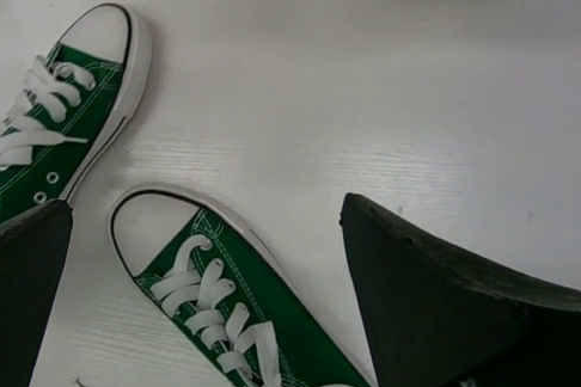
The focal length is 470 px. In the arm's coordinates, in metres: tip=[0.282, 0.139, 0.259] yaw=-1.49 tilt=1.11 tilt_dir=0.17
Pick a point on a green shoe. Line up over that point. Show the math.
Green shoe: pixel (190, 253)
Where the gripper would land: (268, 235)
Gap right in the image ≈ -0.051 m
Gap up in the image ≈ -0.014 m
Image right, in the arm's axes = (cos(yaw), sin(yaw)) = (cos(-1.49), sin(-1.49)) = (0.081, -0.997)
Image up, in the arm's axes = (-sin(yaw), cos(yaw)) = (0.997, 0.081)
Move = gap right × image right + gap up × image up = -0.051 × (0.081, -0.997) + (-0.014) × (0.997, 0.081) = (-0.018, 0.050) m
New position = tip + move = (0.282, 0.139) + (-0.018, 0.050) = (0.264, 0.189) m
Distance to move = √((-0.018)² + 0.050²) = 0.053 m
Lined up to begin with (within 0.02 m)? 0.053 ≥ 0.02, so no
